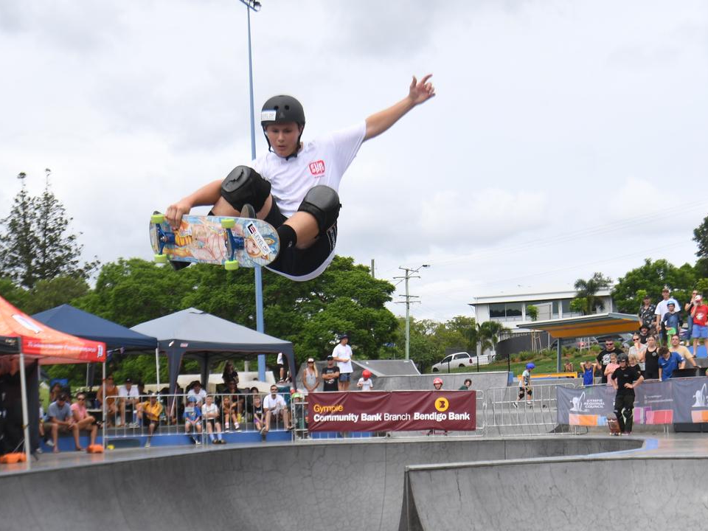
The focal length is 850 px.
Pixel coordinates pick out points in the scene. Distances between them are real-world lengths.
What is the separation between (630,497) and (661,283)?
2861 inches

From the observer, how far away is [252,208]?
9544mm

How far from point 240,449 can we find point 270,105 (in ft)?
26.9

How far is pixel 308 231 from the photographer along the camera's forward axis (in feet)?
30.8

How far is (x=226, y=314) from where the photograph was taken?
43125 mm

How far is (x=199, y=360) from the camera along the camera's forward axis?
23564mm

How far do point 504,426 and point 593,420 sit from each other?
2.24 meters

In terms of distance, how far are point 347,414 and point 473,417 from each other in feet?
9.03

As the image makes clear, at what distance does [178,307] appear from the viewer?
45961 mm

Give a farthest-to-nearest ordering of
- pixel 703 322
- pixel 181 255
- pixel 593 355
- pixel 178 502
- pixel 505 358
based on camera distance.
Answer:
pixel 505 358 > pixel 593 355 > pixel 703 322 > pixel 178 502 > pixel 181 255

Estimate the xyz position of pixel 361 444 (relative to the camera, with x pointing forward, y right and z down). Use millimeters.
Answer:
(17227, 138, 3608)

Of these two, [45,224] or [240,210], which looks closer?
[240,210]

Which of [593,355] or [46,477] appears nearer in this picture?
[46,477]

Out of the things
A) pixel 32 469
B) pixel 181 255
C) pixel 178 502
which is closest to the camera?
pixel 181 255

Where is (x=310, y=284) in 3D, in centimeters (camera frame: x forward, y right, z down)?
(4382, -227, 97)

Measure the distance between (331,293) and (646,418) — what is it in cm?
2865

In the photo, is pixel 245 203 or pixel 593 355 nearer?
pixel 245 203

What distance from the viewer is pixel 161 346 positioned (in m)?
19.2

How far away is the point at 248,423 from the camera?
19.2m

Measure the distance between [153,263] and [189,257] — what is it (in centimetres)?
4066

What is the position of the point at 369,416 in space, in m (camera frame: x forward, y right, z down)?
(18.86, 0.35, 3.33)

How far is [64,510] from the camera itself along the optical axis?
431 inches

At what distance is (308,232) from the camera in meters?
9.39
